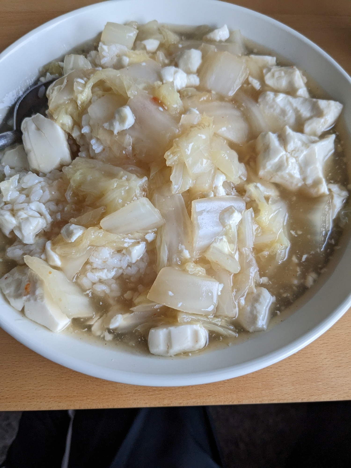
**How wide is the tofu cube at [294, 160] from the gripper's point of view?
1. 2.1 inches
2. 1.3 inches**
2

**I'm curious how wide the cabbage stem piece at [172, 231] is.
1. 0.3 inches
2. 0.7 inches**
2

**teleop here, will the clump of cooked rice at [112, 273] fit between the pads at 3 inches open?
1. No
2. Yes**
2

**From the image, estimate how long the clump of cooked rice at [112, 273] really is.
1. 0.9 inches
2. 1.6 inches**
2

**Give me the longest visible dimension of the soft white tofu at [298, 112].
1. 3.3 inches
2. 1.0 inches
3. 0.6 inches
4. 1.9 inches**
4

